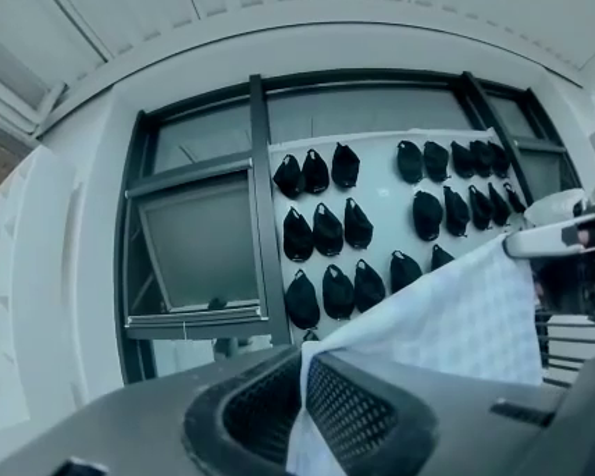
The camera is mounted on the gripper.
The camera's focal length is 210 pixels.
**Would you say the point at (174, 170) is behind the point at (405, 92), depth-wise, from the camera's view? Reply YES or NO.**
NO

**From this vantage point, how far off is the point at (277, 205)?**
109.3 cm

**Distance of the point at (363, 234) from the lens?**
98.1 cm

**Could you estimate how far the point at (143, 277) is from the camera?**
113.3 cm

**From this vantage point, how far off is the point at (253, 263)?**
117.4 cm

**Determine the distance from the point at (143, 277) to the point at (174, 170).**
68.8 cm

